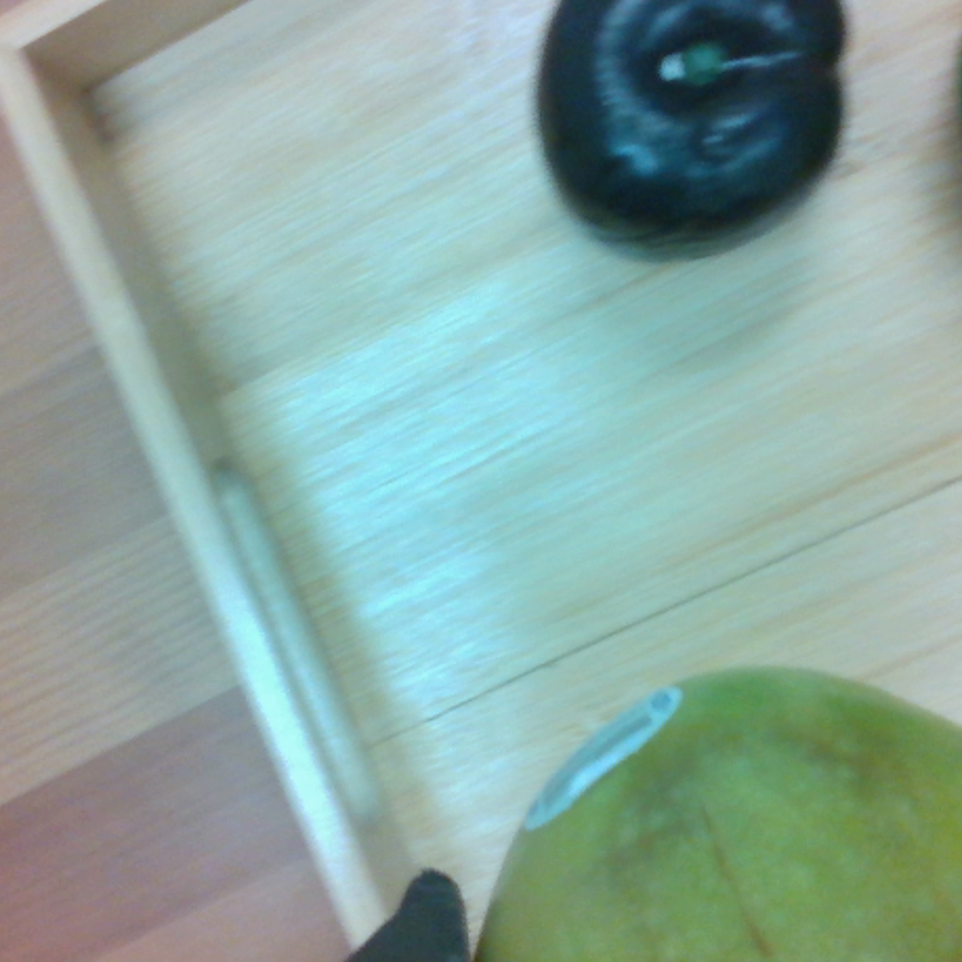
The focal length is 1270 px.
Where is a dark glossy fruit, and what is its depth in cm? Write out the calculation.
Position in the image: (692, 106)
Opposite edges: (538, 100), (841, 100)
Size in pixels = 841 - 538 = 303 px
Real size ≈ 5.3 cm
Distance from the camera = focal length * real size / size in pixels = 1270 * 5.3 / 303 = 22.2 cm
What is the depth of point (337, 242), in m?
0.27
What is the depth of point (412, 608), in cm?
27.1
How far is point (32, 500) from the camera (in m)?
0.28
